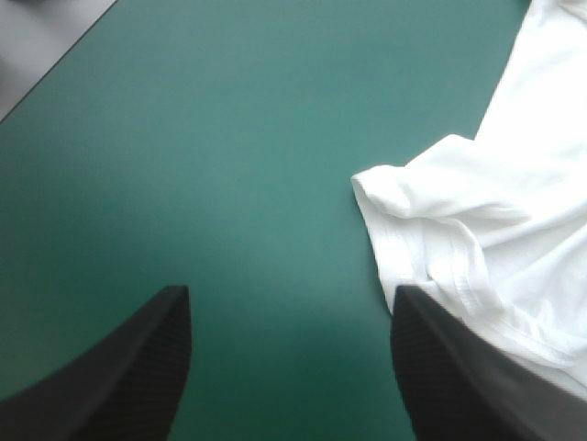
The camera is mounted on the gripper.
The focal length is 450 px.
The point at (x=484, y=383) and the point at (x=76, y=95) differ in depth, and the closer of them is the point at (x=484, y=383).
From the point at (x=484, y=383) to the point at (x=76, y=95) it is 375 mm.
Comparing how far the point at (x=485, y=325) and the point at (x=56, y=299) are from the camera, the nearer is the point at (x=485, y=325).
Along the camera's viewing axis, the point at (x=406, y=310) is 106 mm out.
The estimated depth of the point at (x=493, y=92) from the camera is 321 mm.
The depth at the point at (x=128, y=179) is 341 mm.
The straight-line distance between the point at (x=485, y=325) and the point at (x=128, y=179) is 264 mm.
A straight line from the point at (x=56, y=299) to the point at (x=493, y=92) would be 341 mm long.
